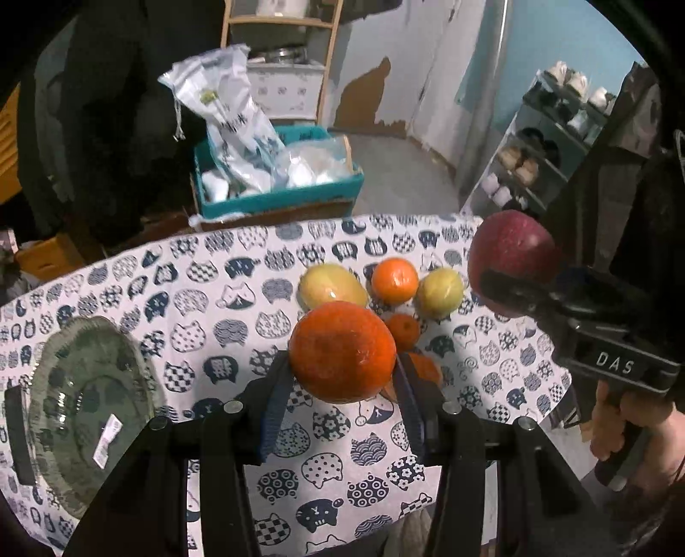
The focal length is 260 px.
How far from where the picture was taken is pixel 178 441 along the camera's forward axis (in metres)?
0.062

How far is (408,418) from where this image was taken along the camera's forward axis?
8.7cm

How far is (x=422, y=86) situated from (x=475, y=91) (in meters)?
0.382

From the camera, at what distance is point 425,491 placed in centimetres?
20.3

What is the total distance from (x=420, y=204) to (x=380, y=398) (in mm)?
1106

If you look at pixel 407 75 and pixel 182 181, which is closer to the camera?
pixel 182 181

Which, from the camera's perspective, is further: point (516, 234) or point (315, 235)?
point (315, 235)

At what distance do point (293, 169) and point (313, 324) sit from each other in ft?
1.602

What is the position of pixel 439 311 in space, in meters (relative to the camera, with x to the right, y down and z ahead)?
(0.135, 0.030, 0.339)

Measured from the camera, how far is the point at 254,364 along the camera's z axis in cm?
27.0

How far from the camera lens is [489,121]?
3.468 ft

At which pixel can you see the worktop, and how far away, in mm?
[240, 300], 307 mm

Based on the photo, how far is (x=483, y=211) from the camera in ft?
3.708

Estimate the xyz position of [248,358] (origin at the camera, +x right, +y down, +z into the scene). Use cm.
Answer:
(-10.1, 7.7, 27.1)

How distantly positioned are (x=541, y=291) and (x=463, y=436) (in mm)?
84

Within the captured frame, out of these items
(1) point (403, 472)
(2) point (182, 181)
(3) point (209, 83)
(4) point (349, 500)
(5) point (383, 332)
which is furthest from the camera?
(2) point (182, 181)

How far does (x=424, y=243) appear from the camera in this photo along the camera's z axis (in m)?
0.431

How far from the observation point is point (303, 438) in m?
0.239
